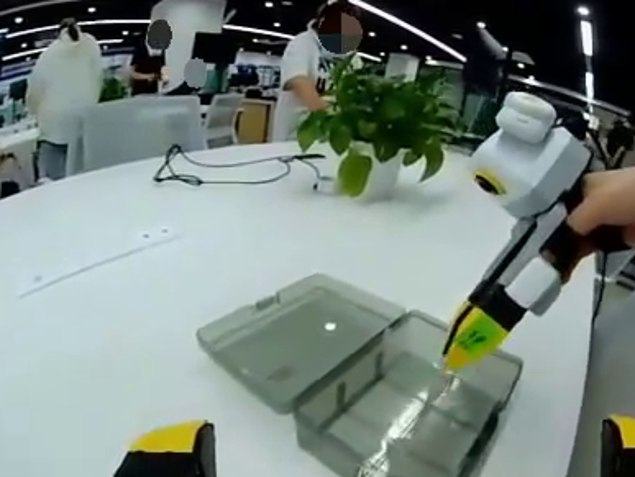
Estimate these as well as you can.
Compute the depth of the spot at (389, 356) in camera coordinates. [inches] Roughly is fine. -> 11 inches.
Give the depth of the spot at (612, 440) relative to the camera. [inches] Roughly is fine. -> 2 inches.
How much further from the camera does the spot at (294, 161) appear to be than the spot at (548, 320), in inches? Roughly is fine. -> 27 inches.
